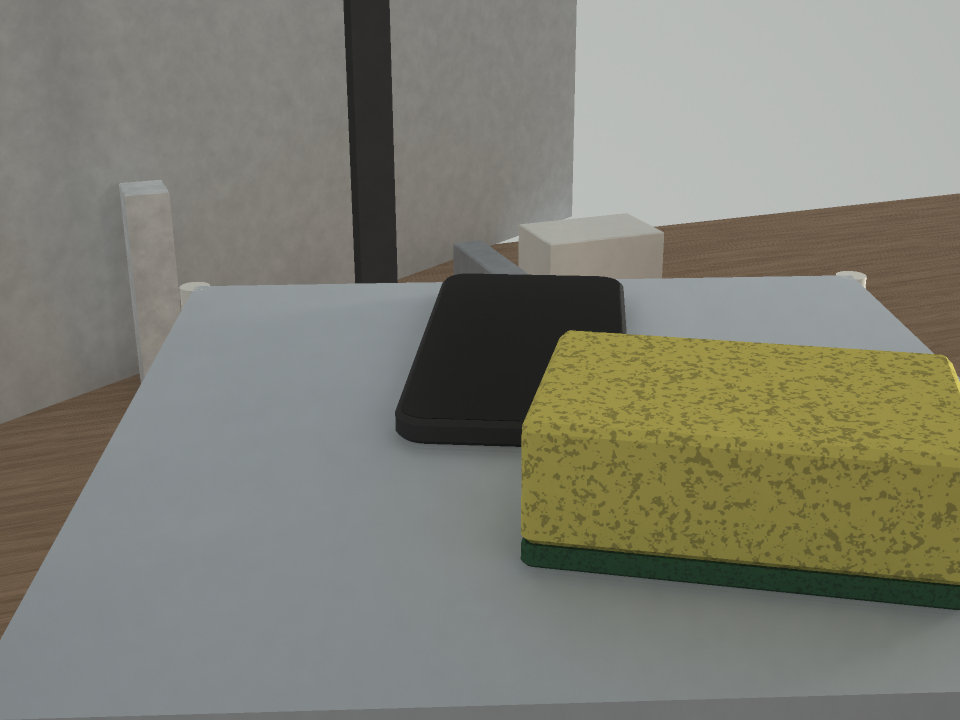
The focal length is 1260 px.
the phone at (x=496, y=352) to the sponge at (x=746, y=467) dist: 0.15 m.
point (x=9, y=188) to point (x=17, y=85) dist: 0.30 m.
point (x=593, y=252) to point (x=503, y=108) dist: 2.16 m.
point (x=48, y=529) to point (x=817, y=269) dist: 3.41 m.
nearest to cam (the sponge at (x=746, y=467)|the phone at (x=496, y=352)): The sponge.
point (x=17, y=85) z distance from camera: 3.71 m.
closer to camera (point (x=9, y=188) vs point (x=780, y=559)): Point (x=780, y=559).
depth of point (x=48, y=529): 3.28 m.
